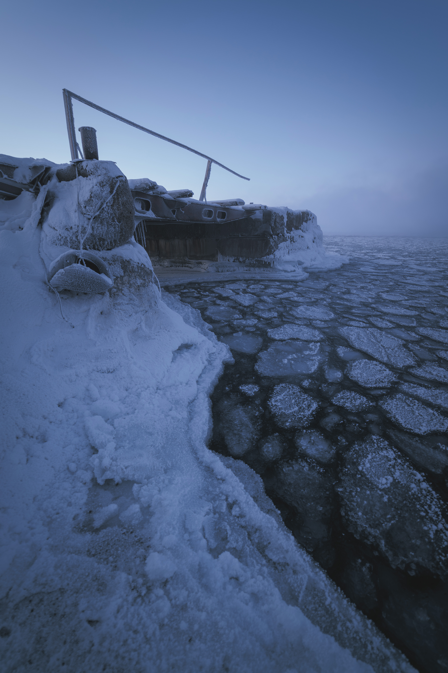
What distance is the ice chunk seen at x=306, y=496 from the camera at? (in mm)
2160
